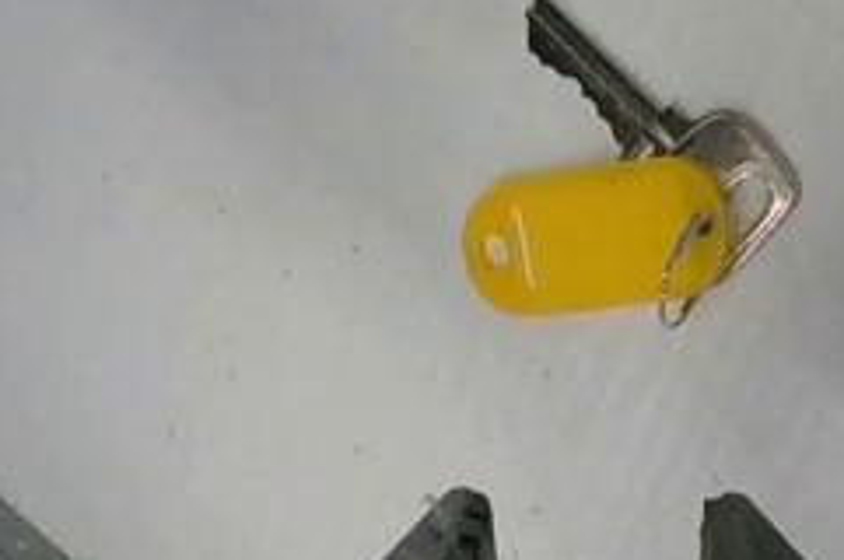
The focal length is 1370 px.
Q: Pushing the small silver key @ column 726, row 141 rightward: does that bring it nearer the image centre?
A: no
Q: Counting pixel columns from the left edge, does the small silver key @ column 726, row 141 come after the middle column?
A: yes
